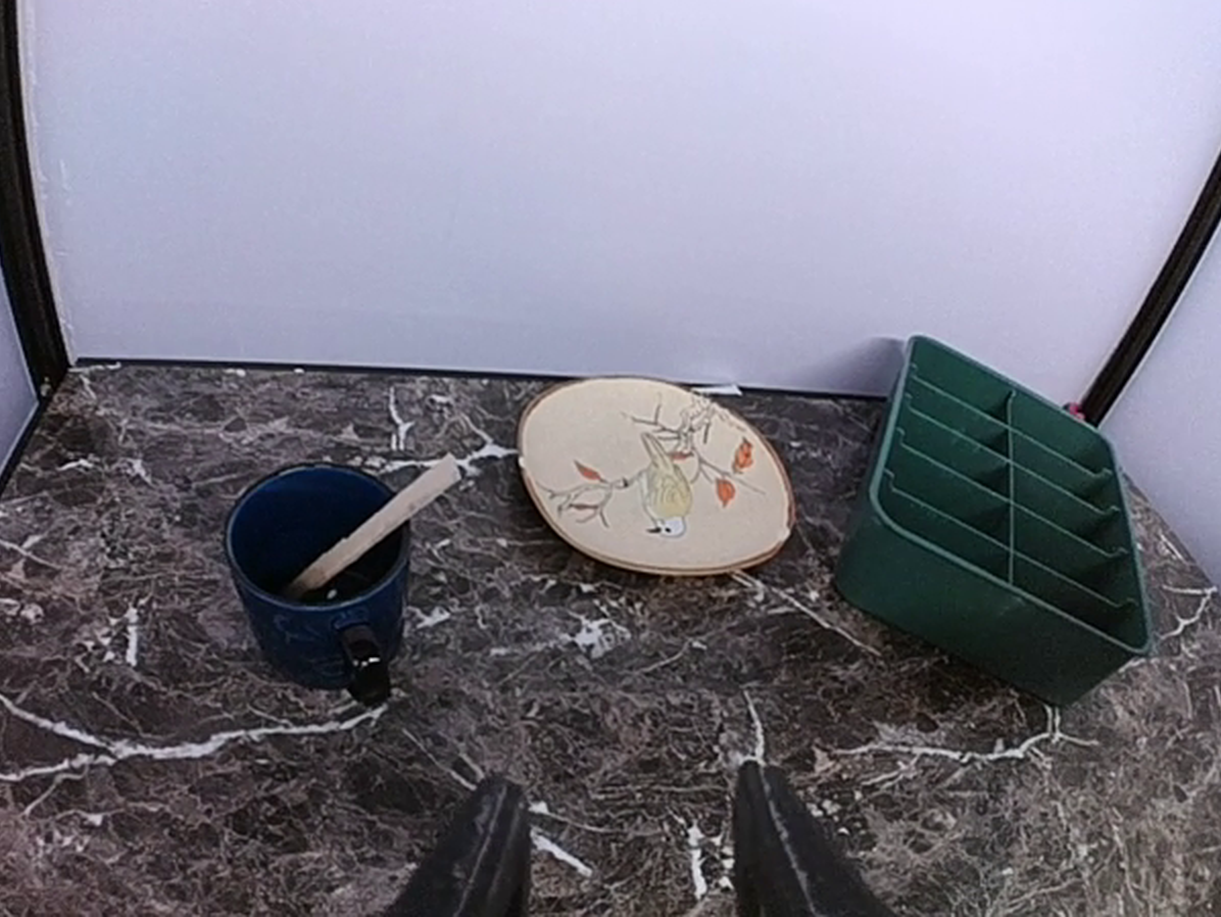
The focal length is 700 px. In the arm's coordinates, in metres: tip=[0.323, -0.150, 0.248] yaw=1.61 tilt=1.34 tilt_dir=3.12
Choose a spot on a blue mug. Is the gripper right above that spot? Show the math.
Blue mug: at (297, 632)
Spot straight below the gripper: below the image
Offset right in the image ≈ -0.105 m
Offset up in the image ≈ 0.130 m
Image right, in the arm's axes = (cos(yaw), sin(yaw)) = (cos(1.61), sin(1.61)) = (-0.039, 0.999)
Image up, in the arm's axes = (-sin(yaw), cos(yaw)) = (-0.999, -0.039)
Move = offset right · image right + offset up · image up = -0.105 · (-0.039, 0.999) + 0.130 · (-0.999, -0.039) = (-0.126, -0.110) m
Goal = tip + move = (0.323, -0.150) + (-0.126, -0.110) = (0.197, -0.260) m
Distance to move = √((-0.126)² + (-0.110)²) = 0.167 m
Lined up (within 0.02 m)? 0.167 ≥ 0.02, so no
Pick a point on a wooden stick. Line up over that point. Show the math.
Wooden stick: at (378, 525)
Spot straight below the gripper: below the image
Offset right in the image ≈ -0.080 m
Offset up in the image ≈ 0.187 m
Image right, in the arm's axes = (cos(yaw), sin(yaw)) = (cos(1.61), sin(1.61)) = (-0.039, 0.999)
Image up, in the arm's axes = (-sin(yaw), cos(yaw)) = (-0.999, -0.039)
Move = offset right · image right + offset up · image up = -0.080 · (-0.039, 0.999) + 0.187 · (-0.999, -0.039) = (-0.184, -0.087) m
Goal = tip + move = (0.323, -0.150) + (-0.184, -0.087) = (0.139, -0.237) m
Distance to move = √((-0.184)² + (-0.087)²) = 0.204 m
Already lined up (within 0.02 m)? 0.204 ≥ 0.02, so no
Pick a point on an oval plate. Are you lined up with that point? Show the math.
Oval plate: at (654, 472)
Spot straight below the gripper: below the image
Offset right in the image ≈ 0.080 m
Offset up in the image ≈ 0.338 m
Image right, in the arm's axes = (cos(yaw), sin(yaw)) = (cos(1.61), sin(1.61)) = (-0.039, 0.999)
Image up, in the arm's axes = (-sin(yaw), cos(yaw)) = (-0.999, -0.039)
Move = offset right · image right + offset up · image up = 0.080 · (-0.039, 0.999) + 0.338 · (-0.999, -0.039) = (-0.341, 0.067) m
Goal = tip + move = (0.323, -0.150) + (-0.341, 0.067) = (-0.018, -0.083) m
Distance to move = √((-0.341)² + 0.067²) = 0.348 m
Lined up (within 0.02 m)? 0.348 ≥ 0.02, so no
